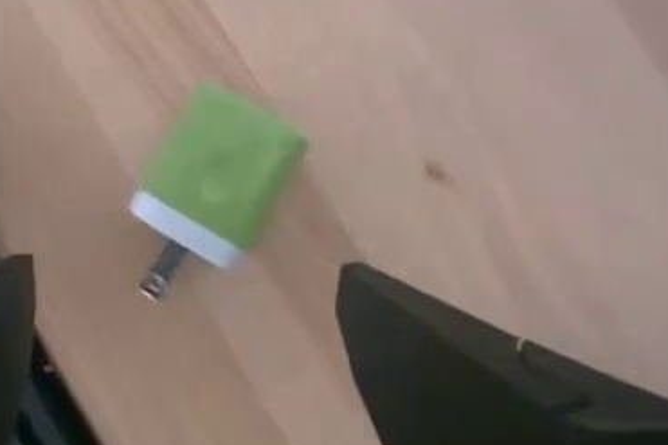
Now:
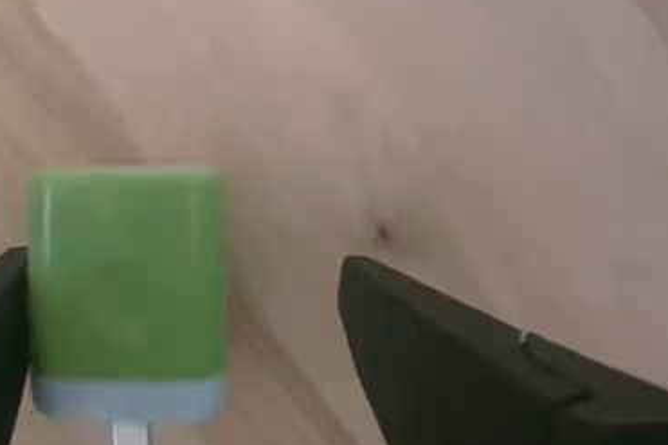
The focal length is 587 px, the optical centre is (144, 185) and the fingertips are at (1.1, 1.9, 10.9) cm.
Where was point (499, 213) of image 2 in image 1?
[517, 165]
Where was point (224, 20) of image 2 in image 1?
[331, 17]
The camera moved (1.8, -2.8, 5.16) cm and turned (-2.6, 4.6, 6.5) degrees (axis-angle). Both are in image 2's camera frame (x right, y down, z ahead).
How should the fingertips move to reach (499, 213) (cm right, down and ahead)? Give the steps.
In image 1: (517, 165)
Lens distortion: small
Without the rotation = (517, 165) rotated by (2.6, -4.6, -6.5) degrees = (449, 102)
Disparity in y = 102 − 213 = -111 px
Pixels from centre = 102 − 185 = -83 px
Depth = (focal length × move down − pixels from centre × move ahead) ÷ disparity = (587 × (-2.8) − (-83) × 5.16) ÷ (-111) = (-1643.6 − (-428.28)) ÷ (-111) = -1215.32 ÷ (-111) = 10.9 cm
Right of the camera = (x − centre x) × depth ÷ focal length = (499 − 144) × 10.9 ÷ 587 = 6.6 cm
Down from the camera = (y − centre y) × depth ÷ focal length = (213 − 185) × 10.9 ÷ 587 = 0.5 cm
Offset = (right, down, depth) − fingertips = (6.6, 0.5, 10.9) − (1.1, 1.9, 10.9) = (5.5, -1.4, 0.0) cm
Between the fingers? no
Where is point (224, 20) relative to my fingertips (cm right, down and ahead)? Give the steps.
In image 1: (331, 17)
Lens distortion: small
Without the rotation = (331, 17) rotated by (2.6, -4.6, -6.5) degrees = (261, -26)
Disparity in y = -26 − 20 = -46 px
Pixels from centre = -26 − 185 = -211 px
Depth = (focal length × move down − pixels from centre × move ahead) ÷ disparity = (587 × (-2.8) − (-211) × 5.16) ÷ (-46) = (-1643.6 − (-1088.76)) ÷ (-46) = -554.84 ÷ (-46) = 12.1 cm
Right of the camera = (x − centre x) × depth ÷ focal length = (224 − 144) × 12.1 ÷ 587 = 1.6 cm
Down from the camera = (y − centre y) × depth ÷ focal length = (20 − 185) × 12.1 ÷ 587 = -3.4 cm
Offset = (right, down, depth) − fingertips = (1.6, -3.4, 12.1) − (1.1, 1.9, 10.9) = (0.5, -5.3, 1.2) cm
Between the fingers? no
